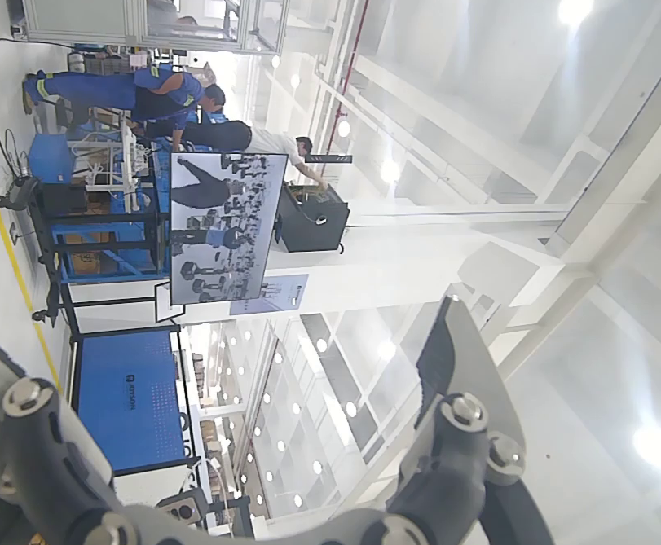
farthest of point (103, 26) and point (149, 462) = Point (149, 462)
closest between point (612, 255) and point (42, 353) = Point (42, 353)
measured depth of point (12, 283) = 212cm
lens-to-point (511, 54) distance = 581cm
